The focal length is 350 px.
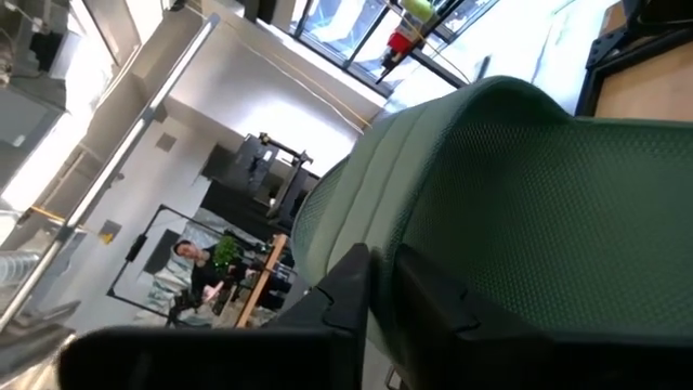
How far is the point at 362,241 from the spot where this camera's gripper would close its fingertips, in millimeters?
10

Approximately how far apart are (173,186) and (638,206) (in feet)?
14.333

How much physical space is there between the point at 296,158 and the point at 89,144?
211.4cm

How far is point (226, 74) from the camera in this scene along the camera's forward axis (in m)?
4.344

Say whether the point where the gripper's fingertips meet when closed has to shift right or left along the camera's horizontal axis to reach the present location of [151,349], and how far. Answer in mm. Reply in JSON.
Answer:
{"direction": "left", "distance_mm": 30}

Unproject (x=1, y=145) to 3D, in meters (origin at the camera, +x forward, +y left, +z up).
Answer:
(2.409, 2.412, 0.364)

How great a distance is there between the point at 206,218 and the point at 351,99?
8.197ft

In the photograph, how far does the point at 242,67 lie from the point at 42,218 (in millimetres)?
2666

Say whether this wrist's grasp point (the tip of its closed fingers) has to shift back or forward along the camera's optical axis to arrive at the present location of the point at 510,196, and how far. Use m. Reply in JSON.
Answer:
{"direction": "forward", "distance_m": 0.049}

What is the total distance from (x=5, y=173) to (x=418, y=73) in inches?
155.43

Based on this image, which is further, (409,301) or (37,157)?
(37,157)

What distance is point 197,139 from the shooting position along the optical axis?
4.186m

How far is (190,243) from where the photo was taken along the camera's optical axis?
3.702m

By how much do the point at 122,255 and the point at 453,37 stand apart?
4.179 m

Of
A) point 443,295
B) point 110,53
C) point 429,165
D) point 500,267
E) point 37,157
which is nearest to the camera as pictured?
point 443,295

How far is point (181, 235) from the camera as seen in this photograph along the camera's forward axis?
3.711 metres

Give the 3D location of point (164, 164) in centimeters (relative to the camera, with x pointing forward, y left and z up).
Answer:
(397.3, 211.4, 38.9)

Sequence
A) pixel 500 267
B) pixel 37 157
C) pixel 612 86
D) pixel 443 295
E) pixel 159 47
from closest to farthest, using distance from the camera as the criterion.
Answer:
pixel 443 295
pixel 500 267
pixel 612 86
pixel 37 157
pixel 159 47

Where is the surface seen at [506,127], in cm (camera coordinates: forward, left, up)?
(15.5, -7.0, 3.2)

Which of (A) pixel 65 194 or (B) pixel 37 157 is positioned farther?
(A) pixel 65 194

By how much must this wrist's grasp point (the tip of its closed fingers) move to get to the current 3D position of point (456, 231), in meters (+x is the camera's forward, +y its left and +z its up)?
(0.045, -0.037, 0.004)

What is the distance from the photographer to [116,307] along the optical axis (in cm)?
352.8

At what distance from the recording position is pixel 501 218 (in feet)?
0.518

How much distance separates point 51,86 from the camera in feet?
8.752

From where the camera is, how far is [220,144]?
446.4 centimetres

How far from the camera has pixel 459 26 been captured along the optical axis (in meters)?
3.637

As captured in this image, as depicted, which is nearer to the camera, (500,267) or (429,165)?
(429,165)
